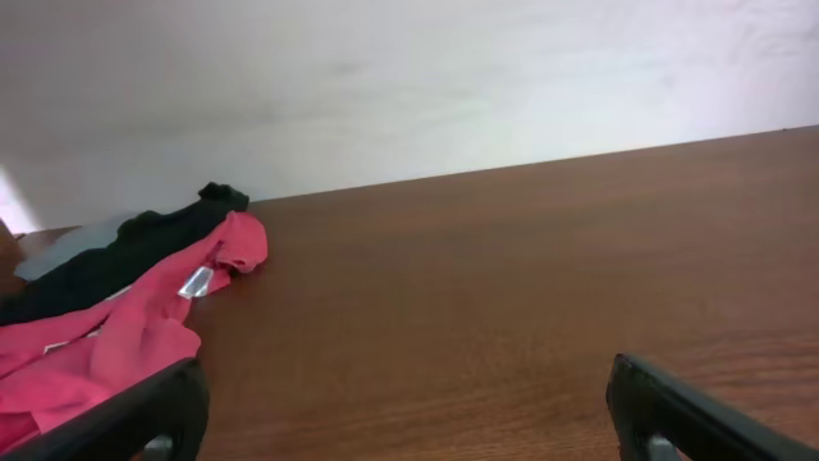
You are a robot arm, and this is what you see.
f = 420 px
- So is the orange-red shirt at (117, 338) left of the fingers, or right of them? Tell me briefly.
- Should be left.
- Along the gripper's pointing direction, would the orange-red shirt at (117, 338) lie beyond a 0.3 m advance?
- no
